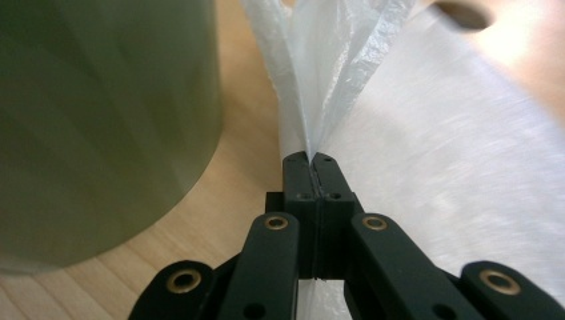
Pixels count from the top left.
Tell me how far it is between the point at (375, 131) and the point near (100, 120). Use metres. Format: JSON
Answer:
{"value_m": 0.133}
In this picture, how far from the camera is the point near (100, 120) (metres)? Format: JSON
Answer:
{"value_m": 0.080}
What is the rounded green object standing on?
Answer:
The rounded green object is standing on a light wooden surface.
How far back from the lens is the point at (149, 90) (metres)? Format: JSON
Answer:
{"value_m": 0.088}
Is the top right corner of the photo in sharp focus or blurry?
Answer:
The top right corner is blurry.
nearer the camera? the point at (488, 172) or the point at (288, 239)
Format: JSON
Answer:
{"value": "point at (288, 239)"}
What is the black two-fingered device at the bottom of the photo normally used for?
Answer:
Gripping and holding objects
